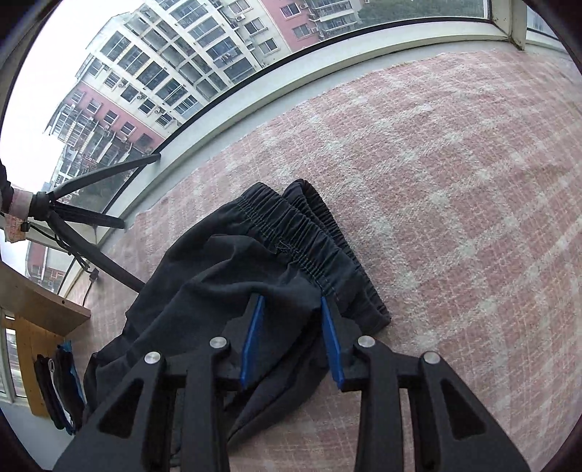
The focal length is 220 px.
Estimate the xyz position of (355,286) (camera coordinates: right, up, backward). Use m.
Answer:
(0.036, -0.025, -0.121)

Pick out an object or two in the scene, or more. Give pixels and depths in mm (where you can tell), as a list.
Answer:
- tripod (91, 252)
- elastic waistband (291, 232): 139 mm
- window sill (254, 105)

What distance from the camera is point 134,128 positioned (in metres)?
0.22

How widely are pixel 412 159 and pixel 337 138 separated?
0.212 ft

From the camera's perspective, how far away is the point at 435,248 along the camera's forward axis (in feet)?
0.39

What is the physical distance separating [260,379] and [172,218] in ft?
0.65

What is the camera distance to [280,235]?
141 millimetres

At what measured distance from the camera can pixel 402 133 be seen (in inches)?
5.81

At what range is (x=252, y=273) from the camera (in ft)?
0.47

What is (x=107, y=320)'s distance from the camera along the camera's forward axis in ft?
0.87

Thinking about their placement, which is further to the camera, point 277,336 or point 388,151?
point 388,151

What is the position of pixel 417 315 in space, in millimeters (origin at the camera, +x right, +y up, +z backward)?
(76, -44, -115)

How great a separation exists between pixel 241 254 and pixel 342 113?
5.91 inches

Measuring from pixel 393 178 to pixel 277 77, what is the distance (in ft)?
0.58

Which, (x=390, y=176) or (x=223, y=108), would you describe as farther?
(x=223, y=108)

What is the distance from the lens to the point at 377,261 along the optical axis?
134 mm

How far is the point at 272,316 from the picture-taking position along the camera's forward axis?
0.13 metres

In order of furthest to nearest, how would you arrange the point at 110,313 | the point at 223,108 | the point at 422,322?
the point at 110,313, the point at 223,108, the point at 422,322
